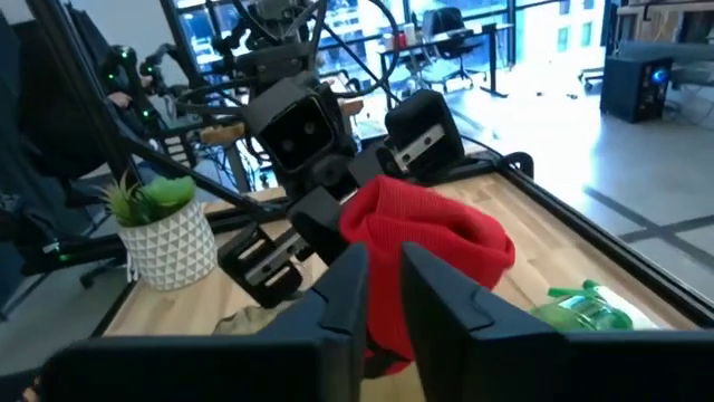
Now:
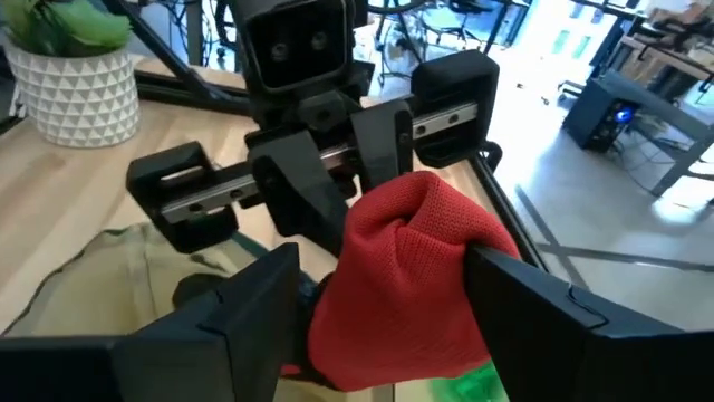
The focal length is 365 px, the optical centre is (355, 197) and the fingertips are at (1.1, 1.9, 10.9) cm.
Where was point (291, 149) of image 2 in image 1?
[314, 201]
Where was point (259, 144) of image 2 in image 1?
[292, 206]
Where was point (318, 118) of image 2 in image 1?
[327, 177]
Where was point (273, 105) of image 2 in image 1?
[297, 181]
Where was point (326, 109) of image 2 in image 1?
[330, 168]
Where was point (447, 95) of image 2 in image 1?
[417, 127]
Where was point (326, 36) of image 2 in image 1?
[313, 123]
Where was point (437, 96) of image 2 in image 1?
[410, 131]
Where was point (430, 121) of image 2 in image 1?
[410, 149]
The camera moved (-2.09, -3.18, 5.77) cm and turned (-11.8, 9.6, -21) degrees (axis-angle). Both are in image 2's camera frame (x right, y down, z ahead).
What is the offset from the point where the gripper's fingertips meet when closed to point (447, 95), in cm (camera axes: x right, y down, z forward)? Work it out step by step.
Match in image 1: (417, 127)
Lens distortion: small
With the camera's turn undone = (417, 127) rotated by (11.8, -9.6, 21) degrees = (394, 66)
Shift in x = 394 − 447 = -53 px
Pixels from centre = 394 − 355 = 39 px
Depth = (focal length × move right − pixels from centre × move ahead) ÷ shift = (365 × (-2.09) − 39 × 5.77) ÷ (-53) = (-762.85 − 225.03) ÷ (-53) = -987.88 ÷ (-53) = 18.6 cm
Right of the camera = (x − centre x) × depth ÷ focal length = (447 − 355) × 18.6 ÷ 365 = 4.7 cm
Down from the camera = (y − centre y) × depth ÷ focal length = (95 − 197) × 18.6 ÷ 365 = -5.2 cm
Offset = (right, down, depth) − fingertips = (4.7, -5.2, 18.6) − (1.1, 1.9, 10.9) = (3.6, -7.1, 7.7) cm
Would the fingertips close on that exact spot? no
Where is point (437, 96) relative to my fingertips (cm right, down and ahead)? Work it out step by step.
Match in image 1: (410, 131)
Lens distortion: small
With the camera's turn undone = (410, 131) rotated by (11.8, -9.6, 21) degrees = (386, 67)
Shift in x = 386 − 437 = -51 px
Pixels from centre = 386 − 355 = 31 px
Depth = (focal length × move right − pixels from centre × move ahead) ÷ shift = (365 × (-2.09) − 31 × 5.77) ÷ (-51) = (-762.85 − 178.87) ÷ (-51) = -941.72 ÷ (-51) = 18.5 cm
Right of the camera = (x − centre x) × depth ÷ focal length = (437 − 355) × 18.5 ÷ 365 = 4.2 cm
Down from the camera = (y − centre y) × depth ÷ focal length = (96 − 197) × 18.5 ÷ 365 = -5.1 cm
Offset = (right, down, depth) − fingertips = (4.2, -5.1, 18.5) − (1.1, 1.9, 10.9) = (3.1, -7.0, 7.6) cm
Would the fingertips close on that exact spot? no
